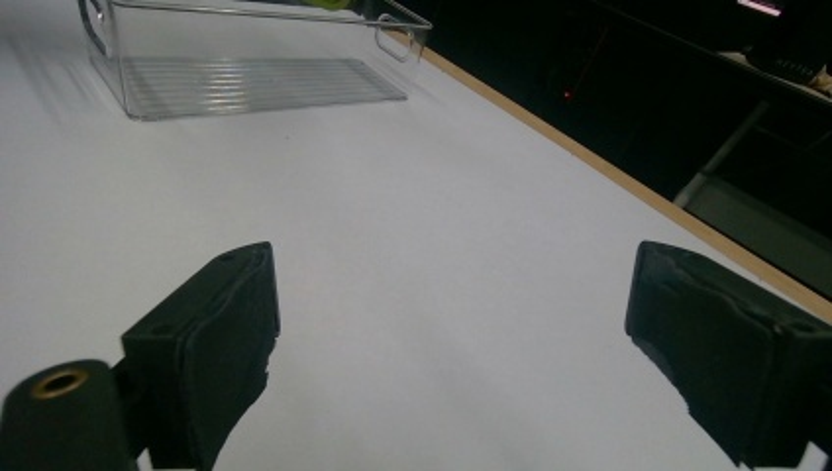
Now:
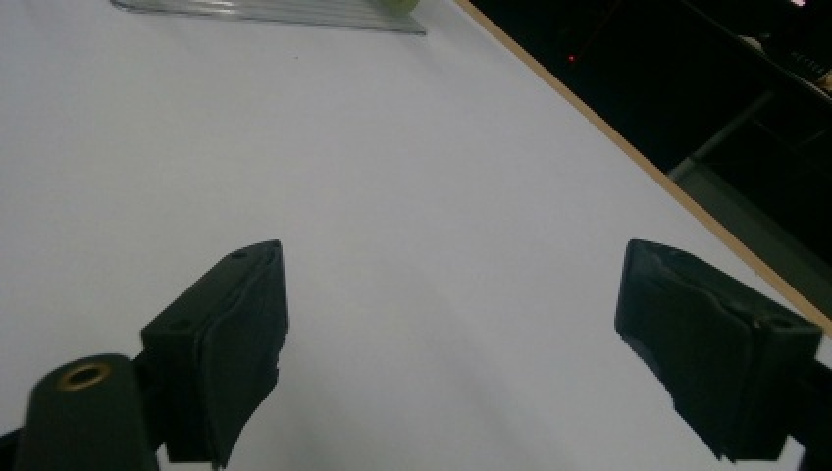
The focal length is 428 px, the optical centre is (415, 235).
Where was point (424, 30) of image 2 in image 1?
[406, 95]
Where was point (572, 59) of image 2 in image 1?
[567, 95]
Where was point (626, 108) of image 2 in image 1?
[628, 134]
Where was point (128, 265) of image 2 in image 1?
hidden
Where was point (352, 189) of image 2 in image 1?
[341, 248]
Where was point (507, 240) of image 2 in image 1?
[493, 278]
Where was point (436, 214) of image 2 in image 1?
[422, 262]
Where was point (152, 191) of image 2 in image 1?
[160, 271]
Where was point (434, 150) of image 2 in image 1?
[418, 202]
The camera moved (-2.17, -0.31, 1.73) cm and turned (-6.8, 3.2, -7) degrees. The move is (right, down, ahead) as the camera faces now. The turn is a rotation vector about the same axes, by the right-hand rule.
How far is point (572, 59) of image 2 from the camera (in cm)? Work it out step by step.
Same point in image 1: (567, 95)
Lens distortion: small
Corrected for the turn = (567, 95) rotated by (6.8, -3.2, 7) degrees = (566, 59)
Parallax in x = 566 − 572 = -6 px, too small to triangulate
Estimated depth ≈ 182.3 cm
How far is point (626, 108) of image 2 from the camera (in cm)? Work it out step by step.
Same point in image 1: (628, 134)
Lens distortion: small
Corrected for the turn = (628, 134) rotated by (6.8, -3.2, 7) degrees = (619, 108)
Parallax in x = 619 − 626 = -7 px, too small to triangulate
Estimated depth ≈ 158.0 cm
